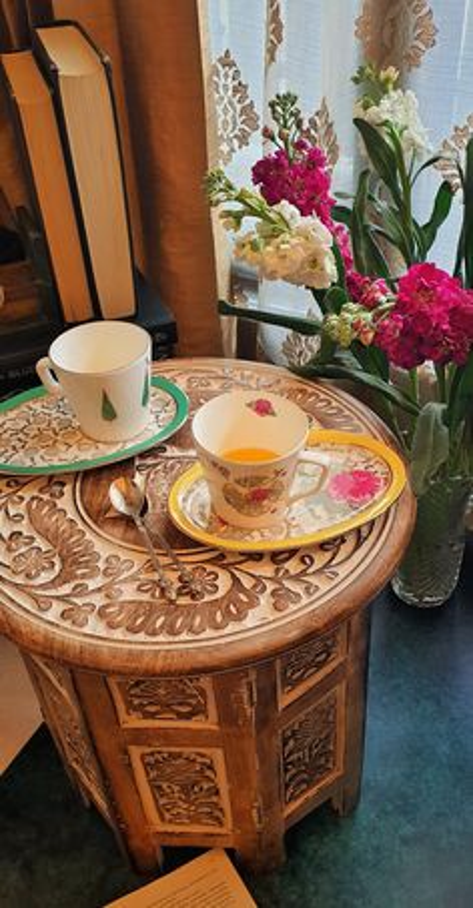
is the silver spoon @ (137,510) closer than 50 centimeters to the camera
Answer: No
